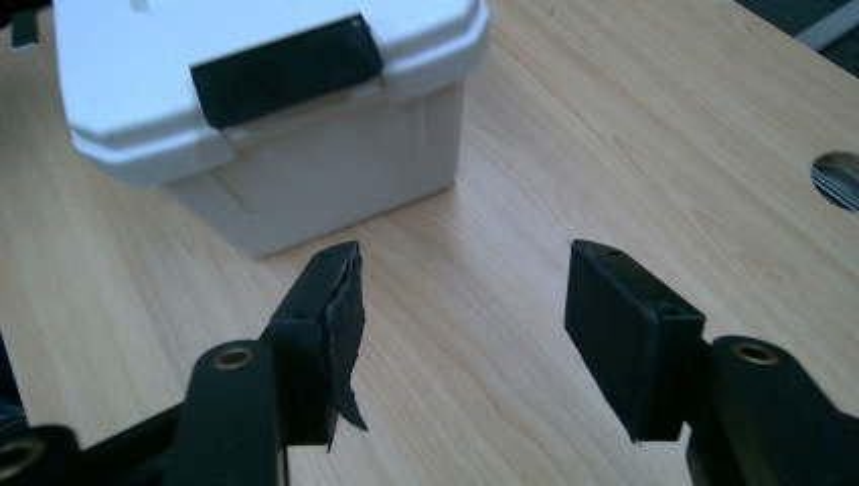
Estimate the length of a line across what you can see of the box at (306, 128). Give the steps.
Real span ≈ 17.6 cm
Edges: (69, 128), (460, 128)
Apparent span = 460 - 69 = 391 px
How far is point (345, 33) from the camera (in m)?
0.162
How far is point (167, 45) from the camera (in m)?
0.182
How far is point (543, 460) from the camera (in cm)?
23.7
